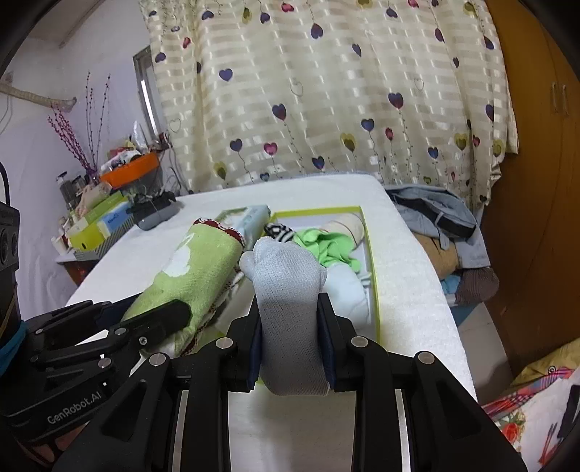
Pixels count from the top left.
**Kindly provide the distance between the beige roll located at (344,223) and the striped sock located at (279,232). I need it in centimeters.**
Close to 9.4 centimeters.

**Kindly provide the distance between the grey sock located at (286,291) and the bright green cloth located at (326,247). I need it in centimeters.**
Close to 16.4 centimeters.

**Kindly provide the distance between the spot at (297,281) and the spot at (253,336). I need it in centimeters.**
Close to 3.1 centimeters.

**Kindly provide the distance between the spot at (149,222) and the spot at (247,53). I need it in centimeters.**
Close to 65.1 centimeters.

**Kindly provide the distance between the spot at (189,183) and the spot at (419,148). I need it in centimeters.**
Close to 86.7 centimeters.

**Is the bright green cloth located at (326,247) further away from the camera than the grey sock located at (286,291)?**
Yes.

